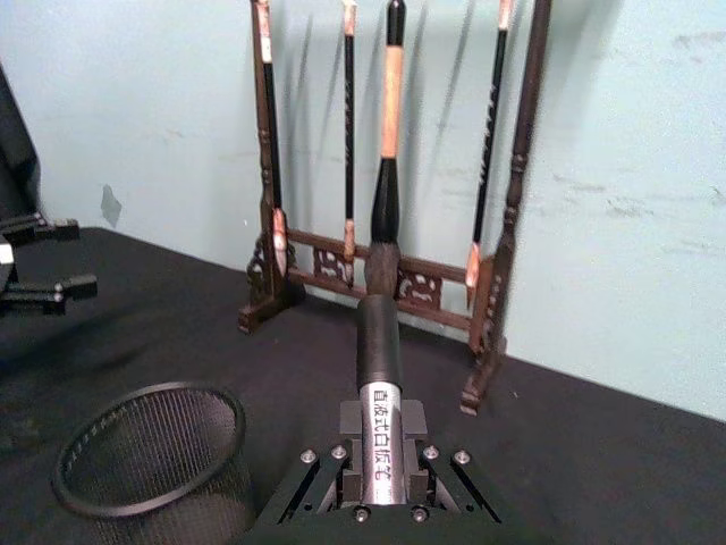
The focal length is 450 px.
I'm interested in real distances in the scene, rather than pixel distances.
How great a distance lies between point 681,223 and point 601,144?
8.3 centimetres

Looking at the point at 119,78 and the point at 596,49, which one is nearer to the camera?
the point at 596,49

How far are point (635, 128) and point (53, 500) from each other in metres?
0.483

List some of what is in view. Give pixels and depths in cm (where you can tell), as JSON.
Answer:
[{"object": "holder", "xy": [171, 489]}, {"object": "marker", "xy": [377, 342], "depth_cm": 16.8}]

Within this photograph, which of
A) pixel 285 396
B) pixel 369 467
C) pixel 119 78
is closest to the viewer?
pixel 369 467

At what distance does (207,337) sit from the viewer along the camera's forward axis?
1.561 ft

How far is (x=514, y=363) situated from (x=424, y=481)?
12.89 inches

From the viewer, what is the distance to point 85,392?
0.394 m

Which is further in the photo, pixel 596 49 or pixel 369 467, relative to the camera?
pixel 596 49

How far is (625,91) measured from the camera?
1.058ft

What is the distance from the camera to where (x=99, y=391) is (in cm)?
39.6

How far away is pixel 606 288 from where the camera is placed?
0.377 m

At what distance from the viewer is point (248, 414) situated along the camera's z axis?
0.371 meters

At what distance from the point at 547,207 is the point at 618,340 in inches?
5.18

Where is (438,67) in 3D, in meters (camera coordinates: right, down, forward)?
(0.068, -0.179, 0.388)

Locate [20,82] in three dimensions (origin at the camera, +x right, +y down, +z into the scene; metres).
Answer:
(-0.606, -0.341, 0.792)

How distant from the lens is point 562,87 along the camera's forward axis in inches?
13.52

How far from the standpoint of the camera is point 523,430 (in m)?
0.355
